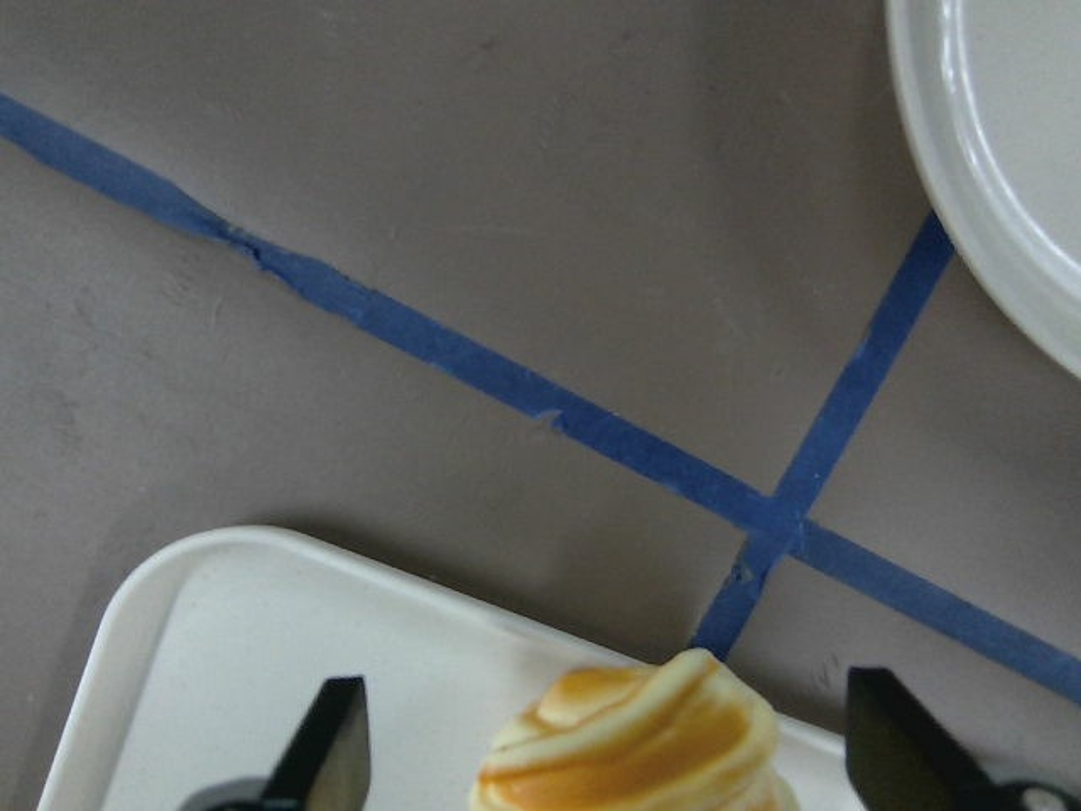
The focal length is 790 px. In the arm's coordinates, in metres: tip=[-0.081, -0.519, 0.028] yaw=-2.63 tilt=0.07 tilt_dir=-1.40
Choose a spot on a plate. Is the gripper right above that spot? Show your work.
Plate: pixel (223, 634)
Spot straight below the gripper: (601, 688)
Offset right in the picture: about -0.088 m
Offset up in the picture: about 0.003 m
Picture right, in the arm's axes = (cos(yaw), sin(yaw)) = (cos(-2.63), sin(-2.63)) = (-0.872, -0.490)
Picture up, in the arm's axes = (-sin(yaw), cos(yaw)) = (0.490, -0.872)
Move = offset right * picture right + offset up * picture up = -0.088 * (-0.872, -0.490) + 0.003 * (0.490, -0.872) = (0.078, 0.041) m
New position = tip + move = (-0.081, -0.519) + (0.078, 0.041) = (-0.003, -0.478) m
Length of the move = sqrt(0.078^2 + 0.041^2) = 0.088 m
Lined up (within 0.02 m)? 0.088 >= 0.02, so no
